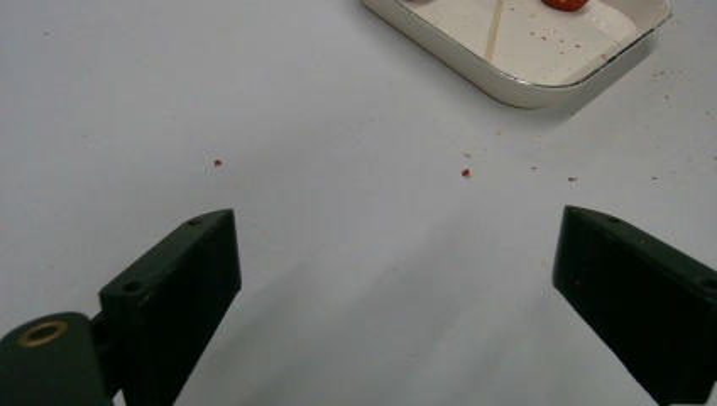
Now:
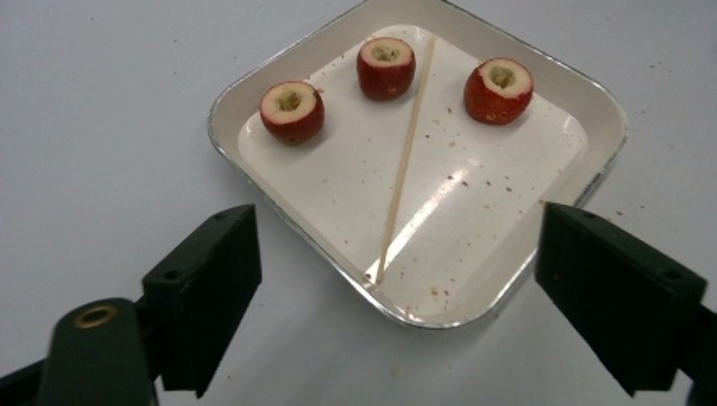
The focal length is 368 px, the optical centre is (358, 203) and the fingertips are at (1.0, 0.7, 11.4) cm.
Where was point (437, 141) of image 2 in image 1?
[520, 12]
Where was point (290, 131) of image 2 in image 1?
out of view
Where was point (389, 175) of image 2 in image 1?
[486, 25]
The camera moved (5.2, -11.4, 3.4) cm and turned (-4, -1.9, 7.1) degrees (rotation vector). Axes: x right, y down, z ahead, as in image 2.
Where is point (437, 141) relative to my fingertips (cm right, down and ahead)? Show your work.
Same point in image 1: (520, 12)
Lens distortion: small
With the camera's turn undone = (520, 12) rotated by (4, 1.9, -7.1) degrees = (514, -46)
Parallax in y = -46 - 141 = -187 px
Pixels from centre = -46 - 203 = -249 px
Depth = (focal length * move down - pixels from centre * move ahead) / parallax = (368 * (-11.4) - (-249) * 3.4) / (-187) = (-4195.2 - (-846.6)) / (-187) = -3348.6 / (-187) = 17.9 cm
Right of the camera = (x - centre x) * depth / focal length = (437 - 358) * 17.9 / 368 = 3.8 cm
Down from the camera = (y - centre y) * depth / focal length = (141 - 203) * 17.9 / 368 = -3.0 cm
Offset = (right, down, depth) - fingertips = (3.8, -3.0, 17.9) - (1.0, 0.7, 11.4) = (2.8, -3.7, 6.5) cm
Between the fingers? no
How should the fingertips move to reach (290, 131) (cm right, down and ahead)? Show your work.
Same point in image 1: out of view, so can't triangulate
Estimated depth: about 16.2 cm
Right of the camera = (x - centre x) * depth / focal length = (290 - 358) * 16.2 / 368 = -3.0 cm
Down from the camera = (y - centre y) * depth / focal length = (131 - 203) * 16.2 / 368 = -3.2 cm
Offset = (right, down, depth) - fingertips = (-3.0, -3.2, 16.2) - (1.0, 0.7, 11.4) = (-4.0, -3.9, 4.8) cm
Between the fingers? no
